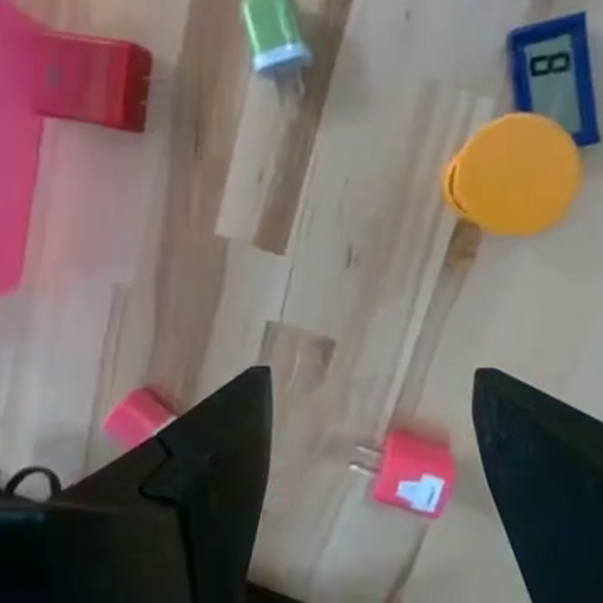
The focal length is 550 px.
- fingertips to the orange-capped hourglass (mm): 60 to the right, 33 up, 107 forward
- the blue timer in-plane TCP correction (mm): 106 to the right, 71 up
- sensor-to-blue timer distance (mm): 266
